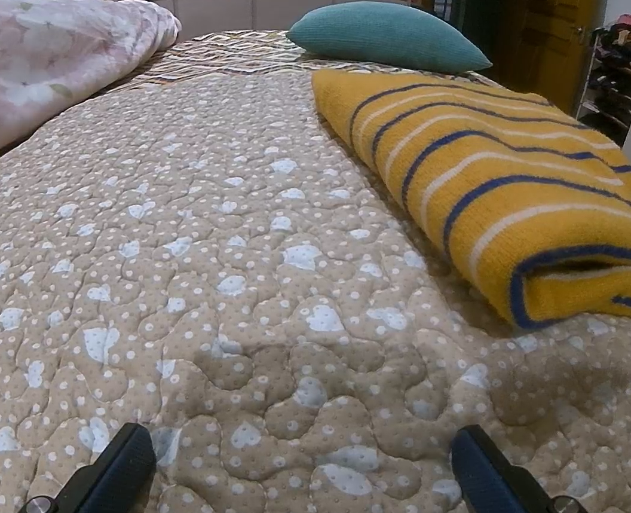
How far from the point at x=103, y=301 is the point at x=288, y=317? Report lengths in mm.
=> About 85 mm.
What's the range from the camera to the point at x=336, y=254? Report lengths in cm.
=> Approximately 17.4 cm.
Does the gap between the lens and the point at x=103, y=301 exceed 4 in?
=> Yes.
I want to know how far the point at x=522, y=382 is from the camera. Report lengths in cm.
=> It's about 12.1 cm away.
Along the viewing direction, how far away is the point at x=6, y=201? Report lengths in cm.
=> 21.6 cm or so.
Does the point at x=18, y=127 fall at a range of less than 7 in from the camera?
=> No.
